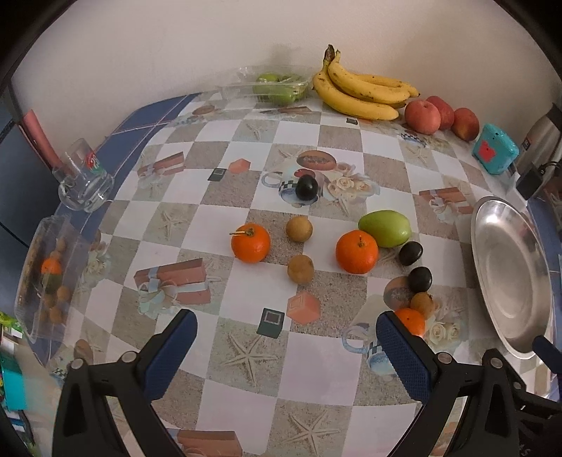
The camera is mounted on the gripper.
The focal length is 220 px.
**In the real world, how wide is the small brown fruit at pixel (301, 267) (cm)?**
Roughly 2.3 cm

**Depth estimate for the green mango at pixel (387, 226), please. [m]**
Roughly 0.185 m

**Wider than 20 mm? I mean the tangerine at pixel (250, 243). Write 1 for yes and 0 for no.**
1

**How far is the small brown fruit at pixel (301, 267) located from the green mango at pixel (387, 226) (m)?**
Roughly 0.089 m

